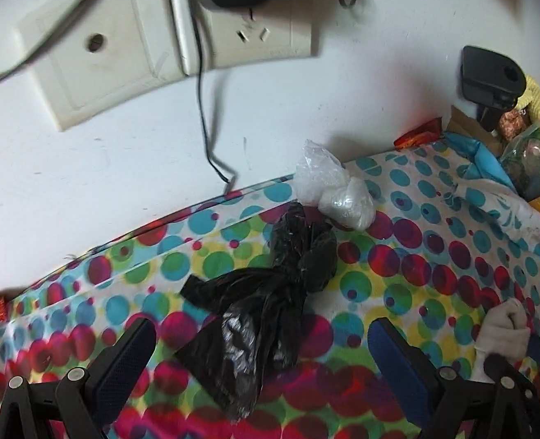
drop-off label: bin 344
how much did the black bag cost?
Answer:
Can't tell its price from a photo.
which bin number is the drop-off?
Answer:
Bin 344
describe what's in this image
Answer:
A knotted black plastic bag and a crumpled white one lie on a colorful polka-dot covering against a white wall, with dark gripper tips at the bottom edge.
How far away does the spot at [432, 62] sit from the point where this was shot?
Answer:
7.6in
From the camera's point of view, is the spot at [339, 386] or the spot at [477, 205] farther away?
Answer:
the spot at [477, 205]
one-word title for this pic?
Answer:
Bags
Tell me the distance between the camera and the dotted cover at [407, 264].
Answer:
7.1in
